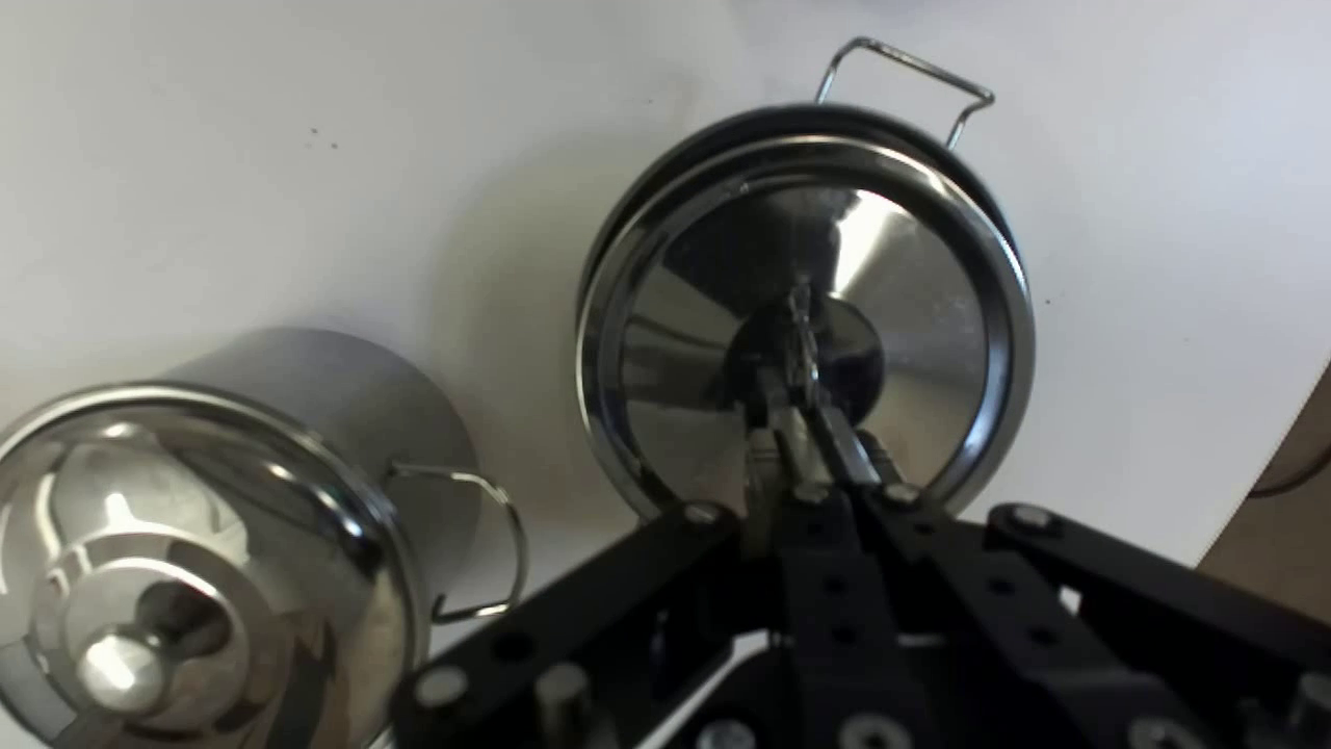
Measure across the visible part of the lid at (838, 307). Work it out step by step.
Actual span ≈ 10.2 cm
Edge pixels: (580, 312), (1028, 304)
Apparent span = √((1028 − 580)² + (312 − 304)²) = 448 px
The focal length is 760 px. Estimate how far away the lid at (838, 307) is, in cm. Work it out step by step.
Distance from the camera = focal length × actual span / apparent span = 760 × 10.2 / 448 = 17.3 cm
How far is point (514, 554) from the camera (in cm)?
22.3
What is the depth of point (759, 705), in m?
0.087
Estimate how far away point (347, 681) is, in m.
0.153
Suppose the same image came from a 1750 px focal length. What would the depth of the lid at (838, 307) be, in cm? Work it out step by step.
Distance from the camera = focal length × actual span / apparent span = 1750 × 10.2 / 448 = 39.8 cm
